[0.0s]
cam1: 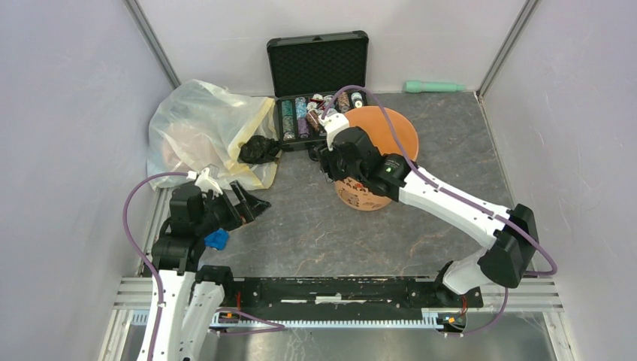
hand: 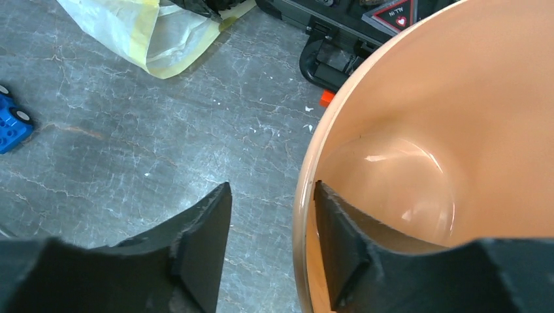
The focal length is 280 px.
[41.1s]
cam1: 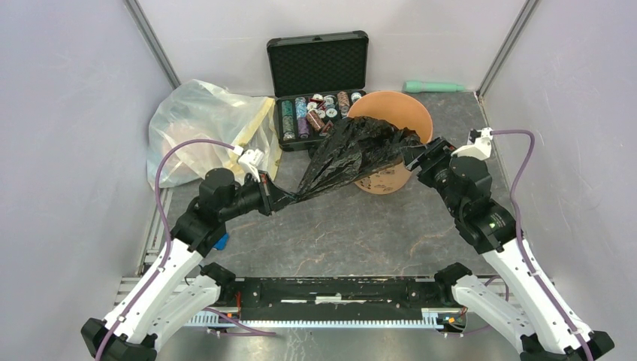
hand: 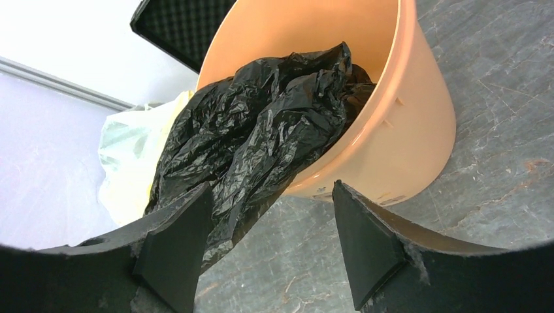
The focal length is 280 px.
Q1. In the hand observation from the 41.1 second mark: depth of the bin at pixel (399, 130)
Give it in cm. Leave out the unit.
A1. 21.2

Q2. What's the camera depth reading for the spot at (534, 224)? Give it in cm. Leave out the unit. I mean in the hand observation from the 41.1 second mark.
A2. 28.8

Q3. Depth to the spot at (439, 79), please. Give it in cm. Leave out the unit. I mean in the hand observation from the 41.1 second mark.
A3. 26.1

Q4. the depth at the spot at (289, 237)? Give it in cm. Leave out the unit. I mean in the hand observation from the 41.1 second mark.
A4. 49.5

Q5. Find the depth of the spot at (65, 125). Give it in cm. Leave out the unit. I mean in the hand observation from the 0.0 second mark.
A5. 37.7

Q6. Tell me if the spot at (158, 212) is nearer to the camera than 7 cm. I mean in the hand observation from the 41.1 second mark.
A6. No

